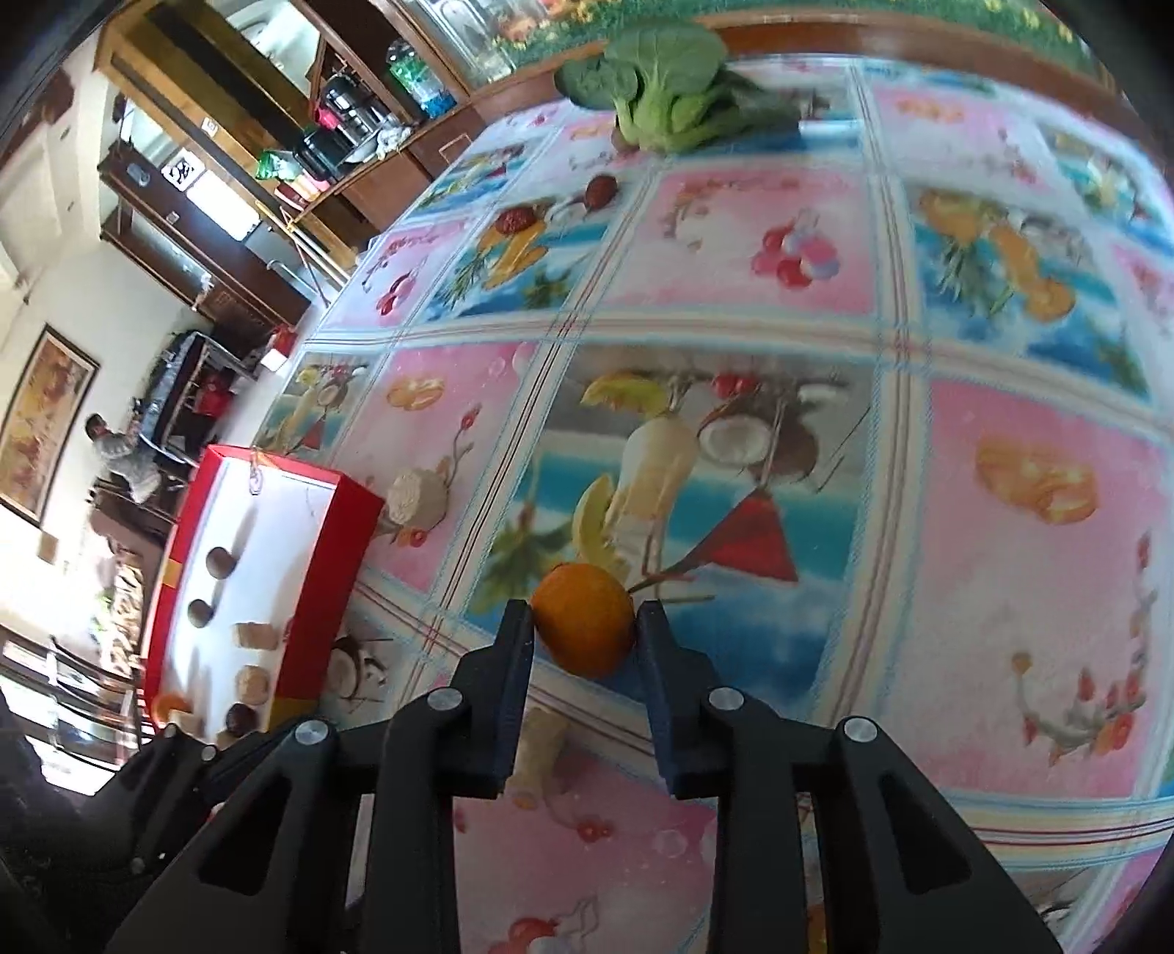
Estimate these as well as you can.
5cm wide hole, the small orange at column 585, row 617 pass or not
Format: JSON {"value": true}
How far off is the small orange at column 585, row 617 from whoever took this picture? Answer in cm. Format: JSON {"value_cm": 11.1}
